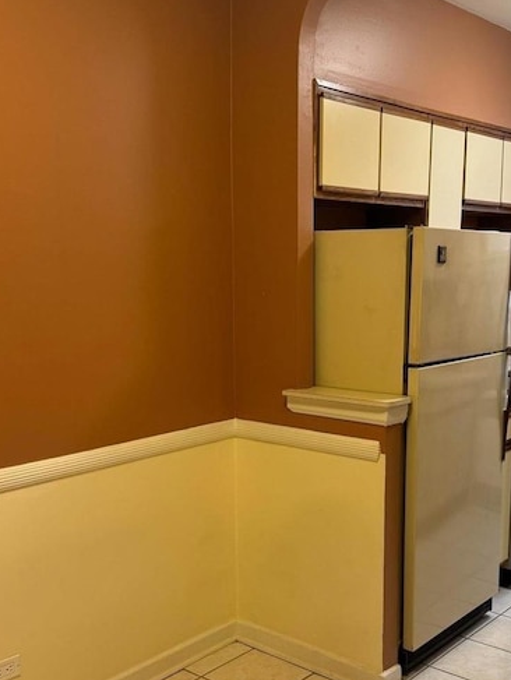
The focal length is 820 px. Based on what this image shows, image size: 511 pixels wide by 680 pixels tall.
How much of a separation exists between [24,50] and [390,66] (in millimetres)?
1577

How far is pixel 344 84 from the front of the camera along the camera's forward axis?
3236 mm

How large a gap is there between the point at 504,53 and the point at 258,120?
175 cm

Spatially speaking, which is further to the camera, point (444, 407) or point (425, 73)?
point (425, 73)

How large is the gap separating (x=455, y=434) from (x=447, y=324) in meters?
0.45

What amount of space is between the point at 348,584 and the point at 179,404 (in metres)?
0.92

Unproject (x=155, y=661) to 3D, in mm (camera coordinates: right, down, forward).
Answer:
(-376, 1210, 3033)

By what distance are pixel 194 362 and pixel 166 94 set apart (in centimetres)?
97

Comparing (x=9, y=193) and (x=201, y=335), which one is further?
(x=201, y=335)

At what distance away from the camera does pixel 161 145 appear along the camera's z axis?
117 inches

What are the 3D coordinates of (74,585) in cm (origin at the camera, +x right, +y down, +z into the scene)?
(-61, 83, 276)

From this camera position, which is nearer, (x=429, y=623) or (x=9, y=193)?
(x=9, y=193)

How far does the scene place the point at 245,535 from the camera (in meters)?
3.33

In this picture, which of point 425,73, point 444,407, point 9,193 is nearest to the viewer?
point 9,193

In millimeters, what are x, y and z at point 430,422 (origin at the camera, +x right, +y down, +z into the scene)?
(642, 302, 2966)

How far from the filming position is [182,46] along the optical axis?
3.04m

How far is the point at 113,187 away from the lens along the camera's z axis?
283 cm

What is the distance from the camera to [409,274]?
9.38ft

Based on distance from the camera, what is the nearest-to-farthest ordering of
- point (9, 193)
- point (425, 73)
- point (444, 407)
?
1. point (9, 193)
2. point (444, 407)
3. point (425, 73)

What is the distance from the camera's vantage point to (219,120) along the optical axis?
3196 mm

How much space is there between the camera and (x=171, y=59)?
300 cm

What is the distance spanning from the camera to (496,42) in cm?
414

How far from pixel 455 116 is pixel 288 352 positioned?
156cm
